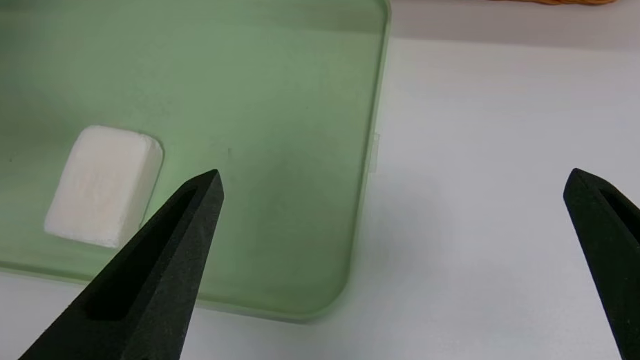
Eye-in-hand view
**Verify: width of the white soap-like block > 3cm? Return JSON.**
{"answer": true}

